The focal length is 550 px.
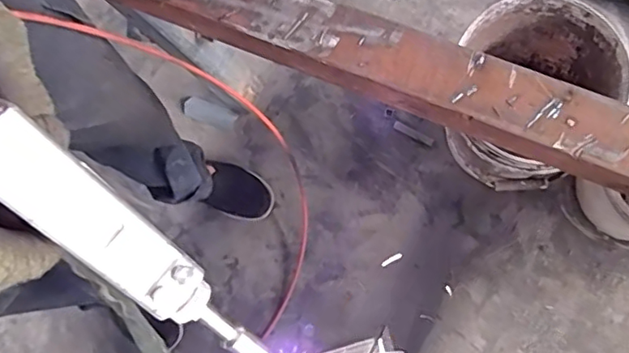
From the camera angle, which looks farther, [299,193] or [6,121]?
[299,193]

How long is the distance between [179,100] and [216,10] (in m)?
0.715

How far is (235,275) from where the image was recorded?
1.284 m

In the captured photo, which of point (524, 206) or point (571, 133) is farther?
point (524, 206)

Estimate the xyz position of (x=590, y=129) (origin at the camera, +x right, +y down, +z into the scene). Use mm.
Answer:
(303, -51, 573)

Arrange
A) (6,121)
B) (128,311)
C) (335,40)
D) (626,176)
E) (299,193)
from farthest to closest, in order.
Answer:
(299,193), (128,311), (335,40), (626,176), (6,121)

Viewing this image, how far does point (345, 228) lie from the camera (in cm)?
125.8

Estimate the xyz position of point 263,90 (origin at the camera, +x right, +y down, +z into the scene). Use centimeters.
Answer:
(-12.0, -21.0, 133.3)

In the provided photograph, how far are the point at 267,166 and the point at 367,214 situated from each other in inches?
10.12

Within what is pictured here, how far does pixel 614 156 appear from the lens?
0.565 m

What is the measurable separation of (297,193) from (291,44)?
64.5 cm

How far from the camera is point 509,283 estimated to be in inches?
45.44

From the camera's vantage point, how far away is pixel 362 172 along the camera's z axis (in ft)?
4.126

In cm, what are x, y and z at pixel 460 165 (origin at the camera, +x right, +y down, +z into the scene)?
(33.6, -2.6, 123.1)

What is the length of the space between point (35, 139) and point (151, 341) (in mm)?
821

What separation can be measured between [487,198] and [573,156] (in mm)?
631

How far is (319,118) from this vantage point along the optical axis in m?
1.296

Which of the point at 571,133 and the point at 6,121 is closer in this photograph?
the point at 6,121

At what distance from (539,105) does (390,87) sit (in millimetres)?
170

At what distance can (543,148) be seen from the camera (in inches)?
23.36

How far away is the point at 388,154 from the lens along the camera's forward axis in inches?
49.05

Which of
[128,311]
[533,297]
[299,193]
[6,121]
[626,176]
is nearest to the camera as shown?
[6,121]

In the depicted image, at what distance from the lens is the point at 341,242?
1255mm
